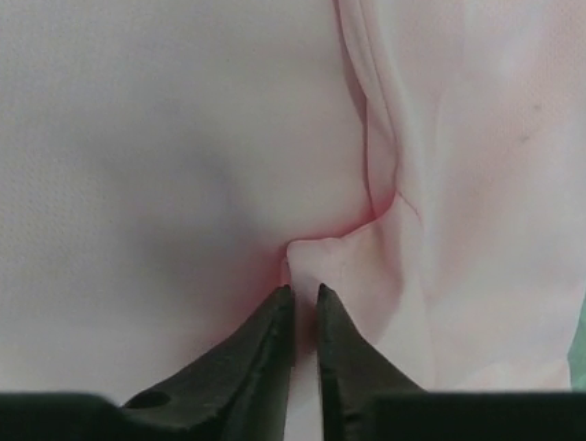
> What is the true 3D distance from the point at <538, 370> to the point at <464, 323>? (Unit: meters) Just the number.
0.082
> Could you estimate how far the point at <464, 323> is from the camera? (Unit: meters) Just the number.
0.206
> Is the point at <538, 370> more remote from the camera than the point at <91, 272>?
yes
